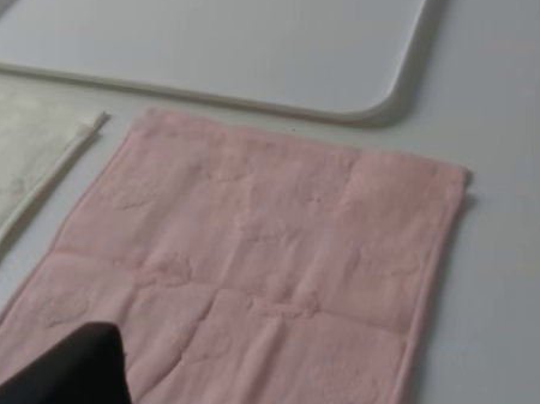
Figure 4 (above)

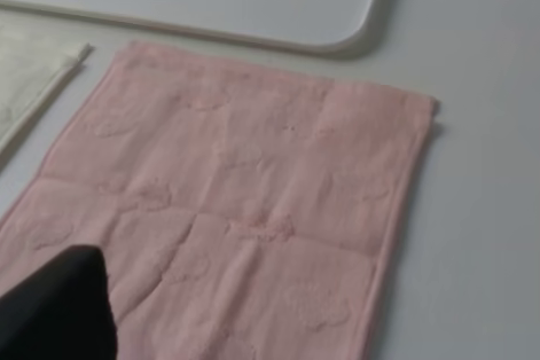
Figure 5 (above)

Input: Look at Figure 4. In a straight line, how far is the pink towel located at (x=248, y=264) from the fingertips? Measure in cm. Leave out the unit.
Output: 32.4
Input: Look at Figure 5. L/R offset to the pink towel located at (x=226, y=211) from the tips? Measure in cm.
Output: 6.2 left
